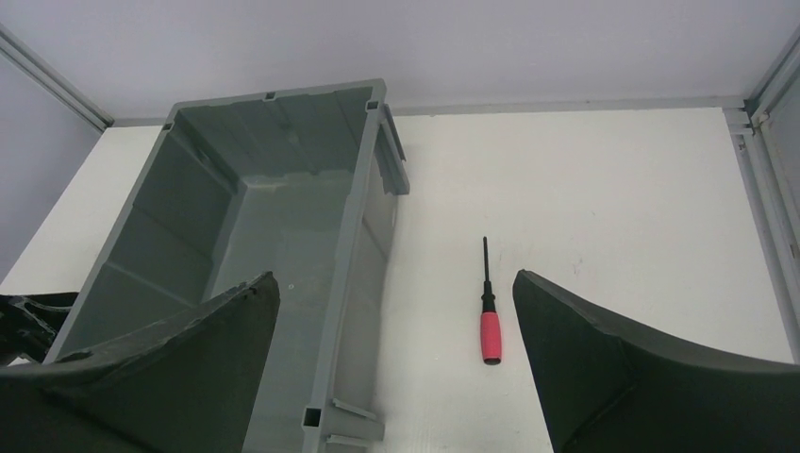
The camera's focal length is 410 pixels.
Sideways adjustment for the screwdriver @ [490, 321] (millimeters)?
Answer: Right by 101mm
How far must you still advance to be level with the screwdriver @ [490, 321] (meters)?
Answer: Roughly 0.129m
